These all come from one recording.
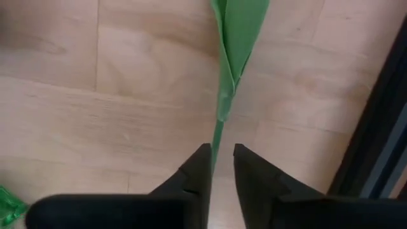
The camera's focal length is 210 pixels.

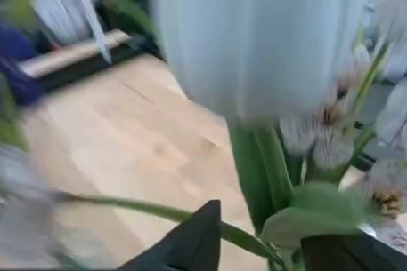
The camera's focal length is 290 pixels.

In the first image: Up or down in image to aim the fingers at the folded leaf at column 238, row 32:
up
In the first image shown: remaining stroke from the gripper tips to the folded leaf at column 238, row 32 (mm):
6
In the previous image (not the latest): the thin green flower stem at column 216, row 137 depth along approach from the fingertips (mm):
10
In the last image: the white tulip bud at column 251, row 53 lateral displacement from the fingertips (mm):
left by 7
